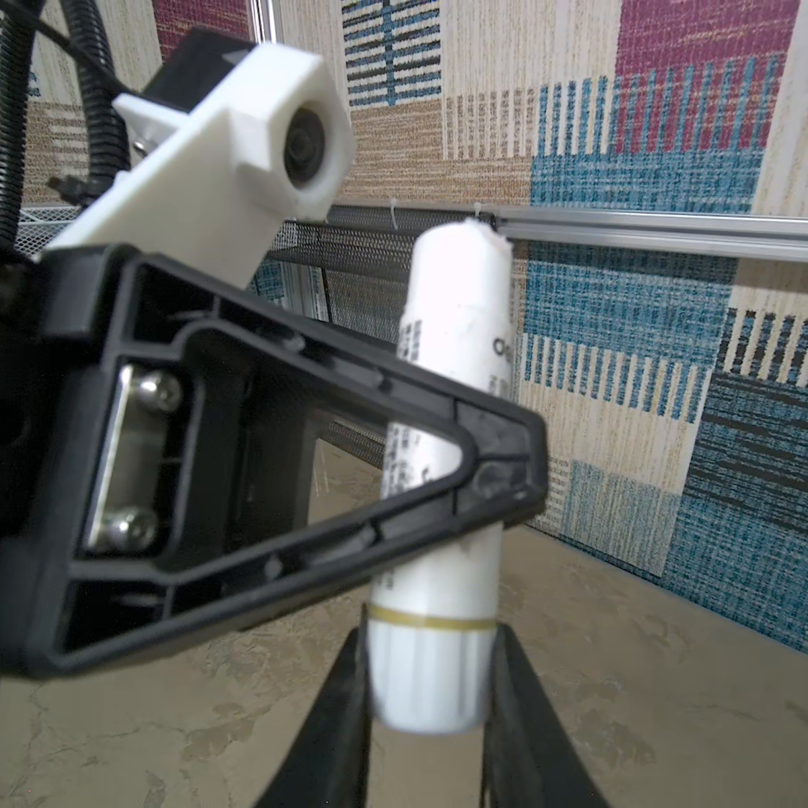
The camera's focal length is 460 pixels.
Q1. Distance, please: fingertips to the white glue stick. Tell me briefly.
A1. Something like 2.5 centimetres.

